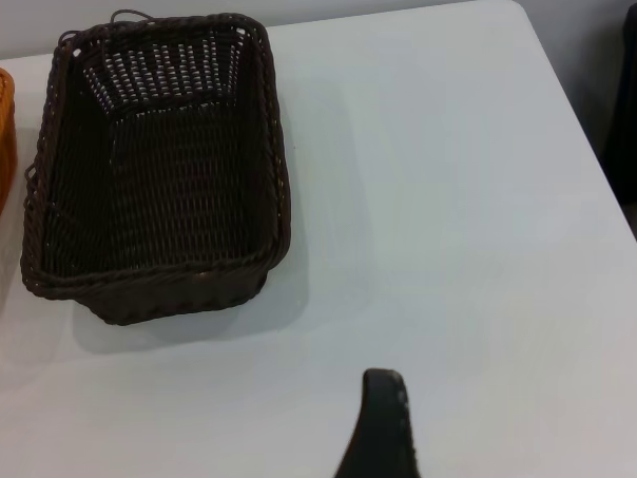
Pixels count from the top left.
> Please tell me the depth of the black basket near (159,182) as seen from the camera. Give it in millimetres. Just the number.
611
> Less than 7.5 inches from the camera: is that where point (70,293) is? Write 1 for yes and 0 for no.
0
